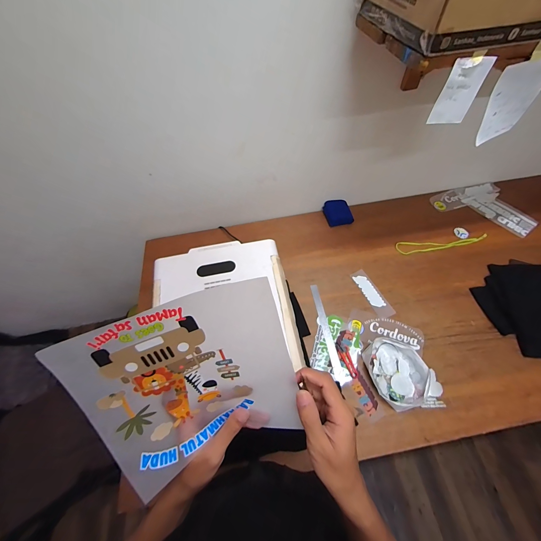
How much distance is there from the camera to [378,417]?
2.354 ft

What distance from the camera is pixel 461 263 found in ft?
3.156

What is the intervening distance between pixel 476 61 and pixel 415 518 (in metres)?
1.724

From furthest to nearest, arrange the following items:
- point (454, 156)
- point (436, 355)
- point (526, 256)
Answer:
1. point (454, 156)
2. point (526, 256)
3. point (436, 355)

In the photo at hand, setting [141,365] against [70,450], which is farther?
[70,450]

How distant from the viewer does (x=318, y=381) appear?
275 mm

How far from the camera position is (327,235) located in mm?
1070

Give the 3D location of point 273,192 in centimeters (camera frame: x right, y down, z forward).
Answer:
(1.4, -33.8, 107.2)

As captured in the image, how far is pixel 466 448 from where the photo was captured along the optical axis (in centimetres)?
130.7

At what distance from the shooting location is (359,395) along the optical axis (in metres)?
0.750

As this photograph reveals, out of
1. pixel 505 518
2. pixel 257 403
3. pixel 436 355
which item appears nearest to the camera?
pixel 257 403

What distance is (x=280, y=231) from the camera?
43.44 inches

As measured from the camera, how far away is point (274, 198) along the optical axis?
109.1cm

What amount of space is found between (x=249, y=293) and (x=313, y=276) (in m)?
0.758

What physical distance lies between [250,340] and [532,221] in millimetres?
1407

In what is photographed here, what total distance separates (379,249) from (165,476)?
974 millimetres

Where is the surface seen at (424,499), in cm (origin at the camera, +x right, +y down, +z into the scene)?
(73.5, 108.8, 118.3)

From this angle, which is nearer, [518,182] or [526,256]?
[526,256]

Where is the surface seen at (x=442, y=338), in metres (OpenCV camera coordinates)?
(0.572, 0.227, 0.824)

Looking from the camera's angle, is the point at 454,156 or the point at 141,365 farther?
the point at 454,156

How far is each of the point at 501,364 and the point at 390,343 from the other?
1.114 feet

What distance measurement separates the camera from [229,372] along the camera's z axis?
0.279m

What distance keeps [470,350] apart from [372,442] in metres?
0.433
